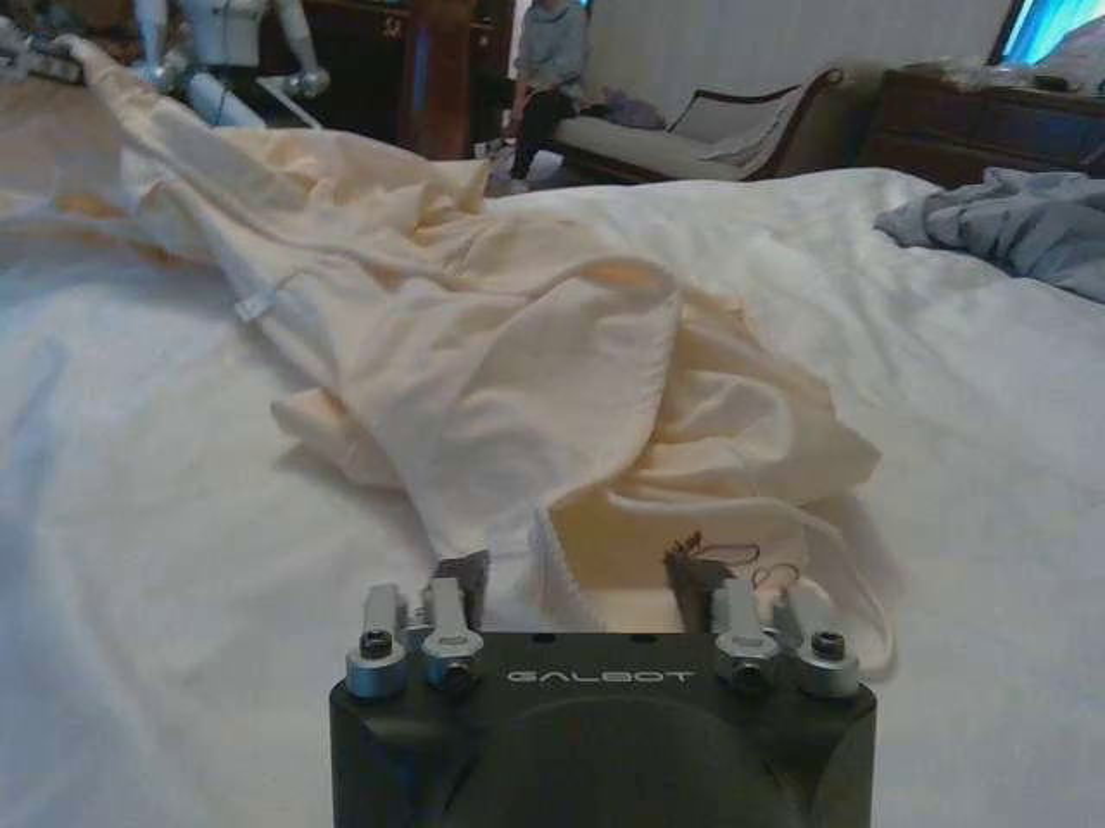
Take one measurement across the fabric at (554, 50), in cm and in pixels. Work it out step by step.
Real size ~ 37.5 cm
Edge pixels: (519, 48), (586, 52)
Size in pixels = sqrt((586 - 519)**2 + (52 - 48)**2) = 67 px
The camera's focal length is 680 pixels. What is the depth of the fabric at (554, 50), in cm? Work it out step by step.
Depth = focal length * real size / size in pixels = 680 * 37.5 / 67 = 380.6 cm
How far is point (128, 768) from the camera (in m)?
0.204
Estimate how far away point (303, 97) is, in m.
2.527
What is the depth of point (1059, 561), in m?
0.342
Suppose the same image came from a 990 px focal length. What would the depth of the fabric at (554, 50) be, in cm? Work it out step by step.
Depth = focal length * real size / size in pixels = 990 * 37.5 / 67 = 554.1 cm
